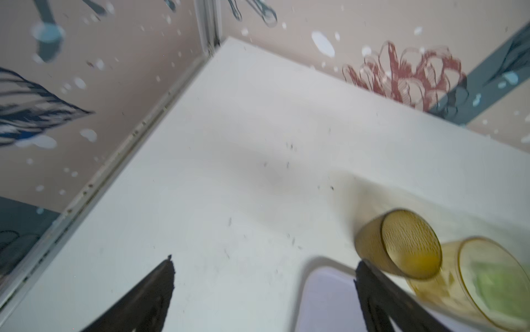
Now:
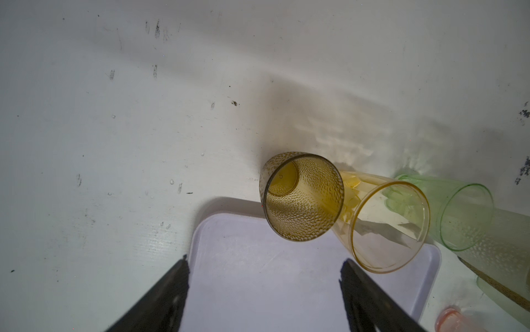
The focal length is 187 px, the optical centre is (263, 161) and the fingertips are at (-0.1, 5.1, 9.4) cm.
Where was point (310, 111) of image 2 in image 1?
[383, 199]
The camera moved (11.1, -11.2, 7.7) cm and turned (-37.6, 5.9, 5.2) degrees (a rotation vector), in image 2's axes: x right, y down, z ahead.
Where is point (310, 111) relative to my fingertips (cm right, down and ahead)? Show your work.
In image 1: (383, 199)
Lens distortion: small
Without the rotation = (383, 199) rotated by (37.6, -5.9, -5.2) degrees = (365, 60)
Parallax in x = 365 - 310 = 55 px
Pixels from centre = 365 - 263 = 102 px
Depth = (focal length * move right - pixels from centre * move ahead) / parallax = (187 * 11.1 - 102 * 7.7) / 55 = (2075.7 - 785.4) / 55 = 1290.3 / 55 = 23.5 cm
Right of the camera: about 5.9 cm
Down from the camera: about -5.9 cm
From the fingertips = (right, down, depth) - fingertips = (5.9, -5.9, 23.5) - (-0.1, 5.1, 9.4) = (6.0, -11.0, 14.1) cm
Would closing now pinch that exact spot? no
